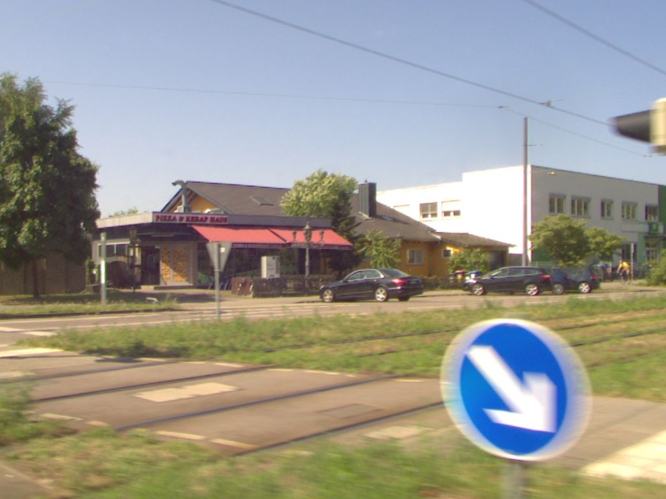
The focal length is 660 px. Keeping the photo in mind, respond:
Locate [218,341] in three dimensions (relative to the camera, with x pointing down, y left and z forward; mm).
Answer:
(1667, 2177, 12316)

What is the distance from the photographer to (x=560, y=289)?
125ft

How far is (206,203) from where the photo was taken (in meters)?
48.7

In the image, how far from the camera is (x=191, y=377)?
8915mm

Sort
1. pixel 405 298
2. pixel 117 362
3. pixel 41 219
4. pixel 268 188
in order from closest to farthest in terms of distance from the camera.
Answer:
1. pixel 117 362
2. pixel 41 219
3. pixel 405 298
4. pixel 268 188

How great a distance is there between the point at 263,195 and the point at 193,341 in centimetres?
3938

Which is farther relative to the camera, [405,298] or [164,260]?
[164,260]

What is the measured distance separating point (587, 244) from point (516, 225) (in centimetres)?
1543

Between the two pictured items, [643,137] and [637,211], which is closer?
[643,137]

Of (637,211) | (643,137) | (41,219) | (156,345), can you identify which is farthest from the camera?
(637,211)

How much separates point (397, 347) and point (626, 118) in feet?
23.5

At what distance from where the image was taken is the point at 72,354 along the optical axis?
10.5 m

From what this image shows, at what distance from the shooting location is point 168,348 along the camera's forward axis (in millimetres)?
11150

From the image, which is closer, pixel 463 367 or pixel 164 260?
pixel 463 367

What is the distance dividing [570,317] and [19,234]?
67.1 ft

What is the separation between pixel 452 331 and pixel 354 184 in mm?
27716

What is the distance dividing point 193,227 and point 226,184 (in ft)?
53.6

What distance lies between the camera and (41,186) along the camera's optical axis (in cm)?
2573

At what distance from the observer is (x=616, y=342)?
14.1 m

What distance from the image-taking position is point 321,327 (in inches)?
597

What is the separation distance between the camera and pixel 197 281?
35507mm

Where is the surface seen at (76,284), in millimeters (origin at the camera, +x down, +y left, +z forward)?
(1720, 13076, 32365)

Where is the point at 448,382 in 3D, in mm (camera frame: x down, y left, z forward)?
(1644, -1445, 8866)
